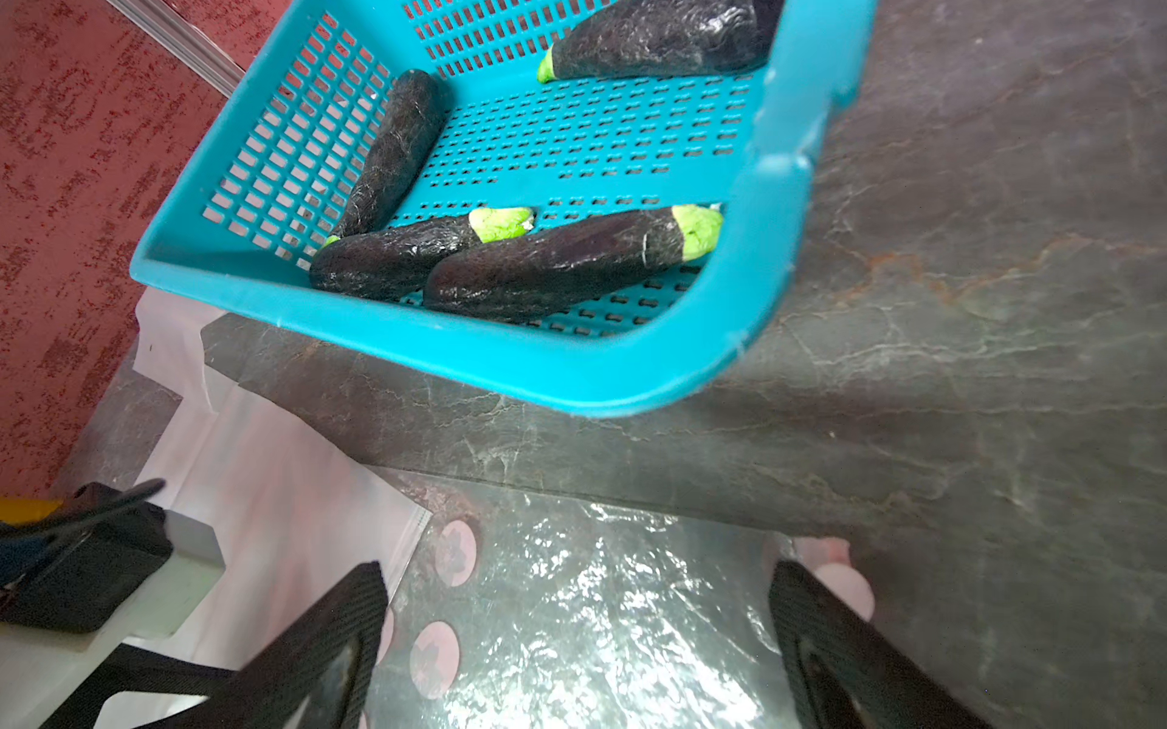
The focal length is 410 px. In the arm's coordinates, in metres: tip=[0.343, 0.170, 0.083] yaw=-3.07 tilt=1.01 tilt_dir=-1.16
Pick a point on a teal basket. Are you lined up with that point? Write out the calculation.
Teal basket: at (573, 150)
Going straight down, the gripper lands at: (664, 586)
Offset right in the picture: about -0.036 m
Offset up in the picture: about 0.226 m
Picture right, in the arm's axes = (cos(yaw), sin(yaw)) = (cos(-3.07), sin(-3.07)) = (-0.997, -0.072)
Picture up, in the arm's axes = (-sin(yaw), cos(yaw)) = (0.072, -0.997)
Move = offset right * picture right + offset up * picture up = -0.036 * (-0.997, -0.072) + 0.226 * (0.072, -0.997) = (0.052, -0.223) m
Goal = tip + move = (0.343, 0.170) + (0.052, -0.223) = (0.395, -0.053) m
Length of the move = sqrt(0.052^2 + (-0.223)^2) = 0.229 m
Lined up (within 0.02 m)? 0.229 >= 0.02, so no
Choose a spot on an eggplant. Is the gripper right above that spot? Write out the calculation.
Eggplant: at (520, 279)
Going straight down, the gripper lands at: (664, 586)
Offset right in the picture: about -0.046 m
Offset up in the picture: about 0.117 m
Picture right, in the arm's axes = (cos(yaw), sin(yaw)) = (cos(-3.07), sin(-3.07)) = (-0.997, -0.072)
Picture up, in the arm's axes = (-sin(yaw), cos(yaw)) = (0.072, -0.997)
Move = offset right * picture right + offset up * picture up = -0.046 * (-0.997, -0.072) + 0.117 * (0.072, -0.997) = (0.054, -0.113) m
Goal = tip + move = (0.343, 0.170) + (0.054, -0.113) = (0.397, 0.057) m
Length of the move = sqrt(0.054^2 + (-0.113)^2) = 0.125 m
Lined up (within 0.02 m)? 0.125 >= 0.02, so no
